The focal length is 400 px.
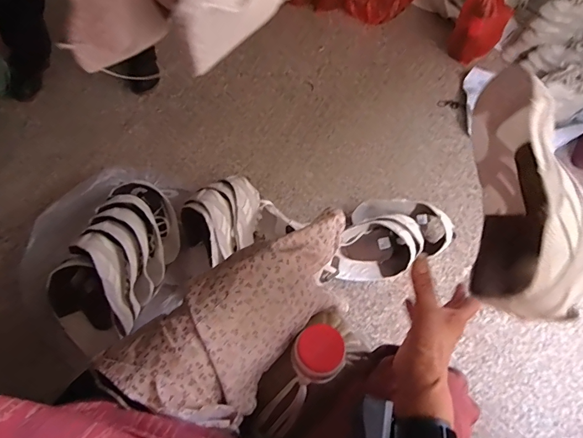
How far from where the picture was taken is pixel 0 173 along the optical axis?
1.03 m

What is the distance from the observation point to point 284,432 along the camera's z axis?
0.51 meters

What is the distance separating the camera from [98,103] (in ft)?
3.96

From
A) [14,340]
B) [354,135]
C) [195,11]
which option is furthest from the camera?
[354,135]

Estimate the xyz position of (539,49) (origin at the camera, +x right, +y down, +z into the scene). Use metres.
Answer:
(0.838, -0.568, 1.436)

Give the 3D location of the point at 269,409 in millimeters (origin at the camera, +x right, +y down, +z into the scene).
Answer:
(-30, 253, 515)

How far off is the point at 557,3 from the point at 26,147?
1.72 meters

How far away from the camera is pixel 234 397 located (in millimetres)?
457

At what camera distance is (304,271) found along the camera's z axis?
500 millimetres

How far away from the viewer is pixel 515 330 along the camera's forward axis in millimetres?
954

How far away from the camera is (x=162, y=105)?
4.095 feet

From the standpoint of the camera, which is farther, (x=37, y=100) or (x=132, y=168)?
(x=37, y=100)

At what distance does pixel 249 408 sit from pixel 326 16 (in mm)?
1502

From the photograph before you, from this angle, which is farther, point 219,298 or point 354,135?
point 354,135

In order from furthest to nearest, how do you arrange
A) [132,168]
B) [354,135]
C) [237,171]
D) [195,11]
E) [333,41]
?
[333,41], [354,135], [237,171], [132,168], [195,11]

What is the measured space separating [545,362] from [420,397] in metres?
0.73

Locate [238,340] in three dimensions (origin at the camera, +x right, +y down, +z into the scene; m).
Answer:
(-0.061, 0.139, 0.447)

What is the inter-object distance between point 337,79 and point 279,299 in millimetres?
1096

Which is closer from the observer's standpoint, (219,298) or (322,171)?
(219,298)

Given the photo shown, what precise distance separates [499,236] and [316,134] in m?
0.86

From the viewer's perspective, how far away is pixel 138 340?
45.6 cm

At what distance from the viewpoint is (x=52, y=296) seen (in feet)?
2.79

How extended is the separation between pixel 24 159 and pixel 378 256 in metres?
0.97
